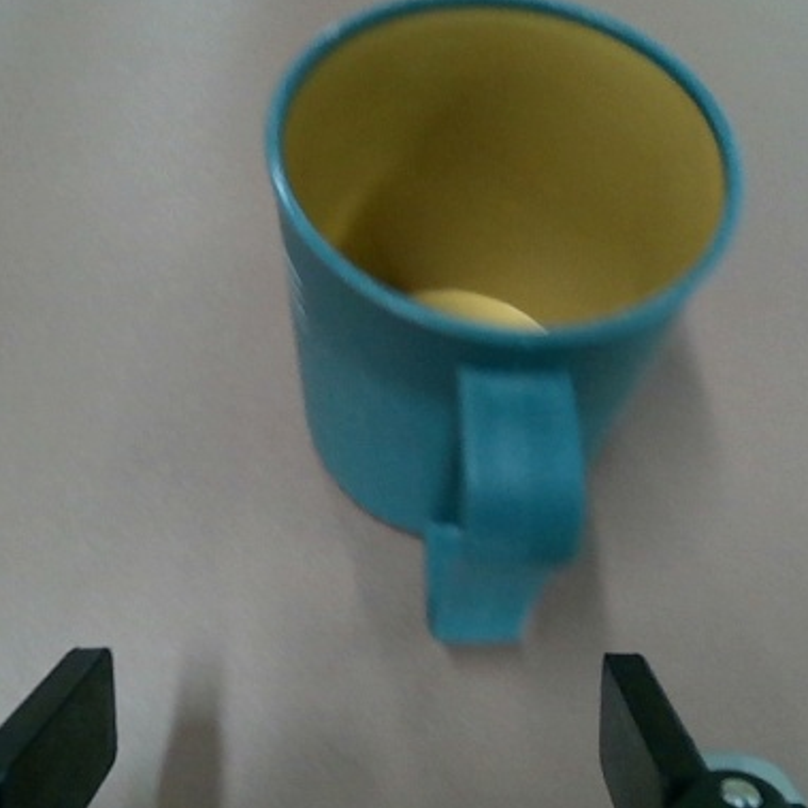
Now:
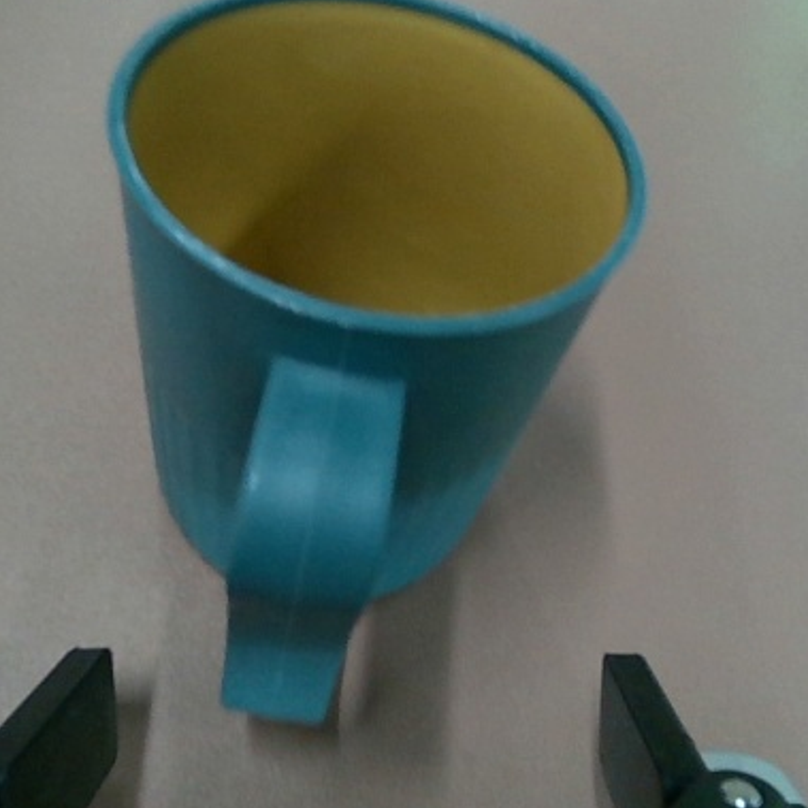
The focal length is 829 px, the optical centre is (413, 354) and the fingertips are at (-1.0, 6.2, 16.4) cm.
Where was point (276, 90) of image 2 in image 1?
[380, 106]
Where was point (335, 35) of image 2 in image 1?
[428, 42]
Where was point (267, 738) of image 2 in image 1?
[465, 659]
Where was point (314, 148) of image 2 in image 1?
[415, 145]
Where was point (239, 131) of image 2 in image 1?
[354, 148]
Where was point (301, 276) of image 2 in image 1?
[412, 260]
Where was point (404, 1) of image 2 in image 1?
[486, 0]
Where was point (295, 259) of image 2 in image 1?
[402, 242]
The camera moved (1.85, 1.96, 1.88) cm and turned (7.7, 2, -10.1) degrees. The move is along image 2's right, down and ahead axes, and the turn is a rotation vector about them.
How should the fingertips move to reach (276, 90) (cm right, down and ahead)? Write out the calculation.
Match in image 1: (380, 106)
Lens distortion: small
With the camera's turn undone = (380, 106) rotated by (-7.7, -2, 10.1) degrees = (386, 218)
Disparity in y = 218 - 90 = 128 px
Pixels from centre = 218 - 354 = -136 px
Depth = (focal length × move down - pixels from centre × move ahead) / disparity = (829 × 1.96 - (-136) × 1.88) / 128 = (1624.84 - (-255.68)) / 128 = 1880.52 / 128 = 14.7 cm
Right of the camera = (x - centre x) × depth / focal length = (276 - 413) × 14.7 / 829 = -2.4 cm
Down from the camera = (y - centre y) × depth / focal length = (90 - 354) × 14.7 / 829 = -4.7 cm
Offset = (right, down, depth) - fingertips = (-2.4, -4.7, 14.7) - (-1.0, 6.2, 16.4) = (-1.4, -10.9, -1.7) cm
If I closed now, would that point be between the fingertips? no
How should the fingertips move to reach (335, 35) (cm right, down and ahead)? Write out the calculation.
Match in image 1: (428, 42)
Lens distortion: small
With the camera's turn undone = (428, 42) rotated by (-7.7, -2, 10.1) degrees = (442, 168)
Disparity in y = 168 - 35 = 133 px
Pixels from centre = 168 - 354 = -186 px
Depth = (focal length × move down - pixels from centre × move ahead) / disparity = (829 × 1.96 - (-186) × 1.88) / 133 = (1624.84 - (-349.68)) / 133 = 1974.52 / 133 = 14.8 cm
Right of the camera = (x - centre x) × depth / focal length = (335 - 413) × 14.8 / 829 = -1.4 cm
Down from the camera = (y - centre y) × depth / focal length = (35 - 354) × 14.8 / 829 = -5.7 cm
Offset = (right, down, depth) - fingertips = (-1.4, -5.7, 14.8) - (-1.0, 6.2, 16.4) = (-0.4, -11.9, -1.6) cm
If I closed now, would that point be between the fingertips? no
